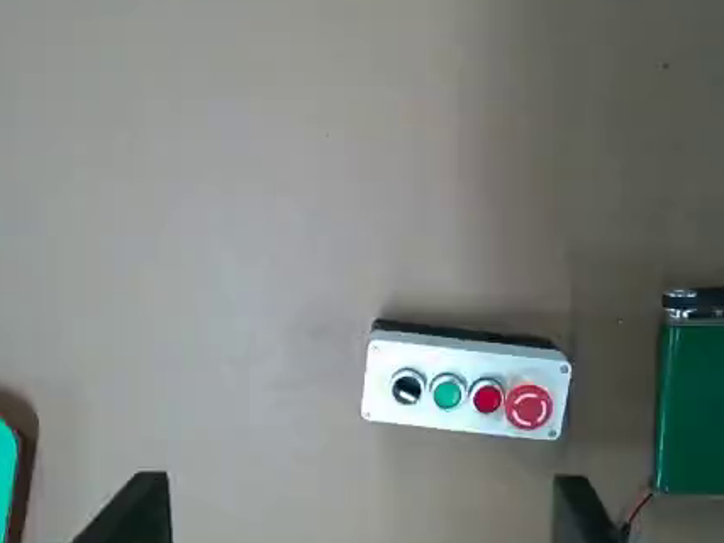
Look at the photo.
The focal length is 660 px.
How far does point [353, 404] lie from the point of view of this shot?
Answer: It's about 24.5 inches away.
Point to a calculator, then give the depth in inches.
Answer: This photo doesn't show any calculator.
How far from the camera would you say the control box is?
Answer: It's 21.3 inches away.
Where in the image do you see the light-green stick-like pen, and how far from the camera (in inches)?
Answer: I can't tell, because I don't see any light-green stick-like pen.
